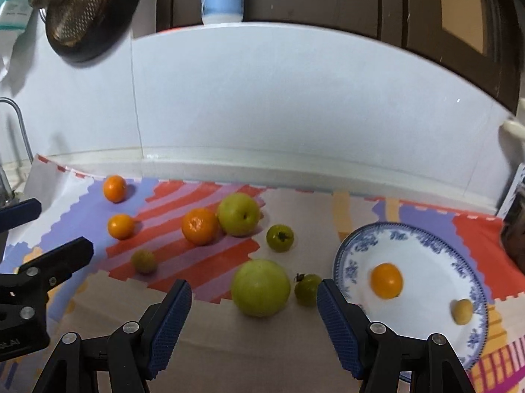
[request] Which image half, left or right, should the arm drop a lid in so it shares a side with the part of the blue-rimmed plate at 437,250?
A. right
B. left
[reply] A. right
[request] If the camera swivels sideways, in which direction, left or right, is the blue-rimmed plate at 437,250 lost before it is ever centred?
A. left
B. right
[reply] A. left
